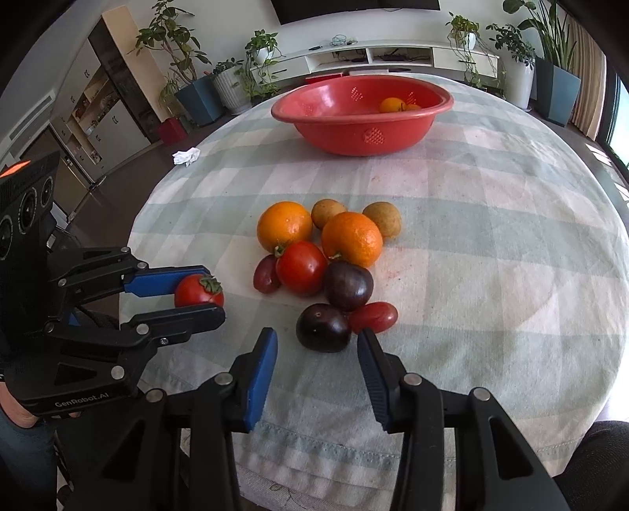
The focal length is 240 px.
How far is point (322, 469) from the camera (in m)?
0.092
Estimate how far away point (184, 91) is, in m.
1.651
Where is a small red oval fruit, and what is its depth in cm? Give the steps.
Pixel: (372, 317)
Edge pixels: (351, 329), (395, 307)
Span in the image = √((395 − 351)² + (329 − 307)²) = 49 px
Actual span ≈ 2.6 cm
Distance from the camera = focal length × actual span ÷ span in the image = 240 × 2.6 ÷ 49 = 12.7 cm
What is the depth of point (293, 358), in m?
0.135
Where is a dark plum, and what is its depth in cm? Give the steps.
Pixel: (323, 328)
Edge pixels: (296, 323), (351, 333)
Span in the image = √((351 − 296)² + (333 − 323)²) = 56 px
Actual span ≈ 2.9 cm
Distance from the camera = focal length × actual span ÷ span in the image = 240 × 2.9 ÷ 56 = 12.4 cm
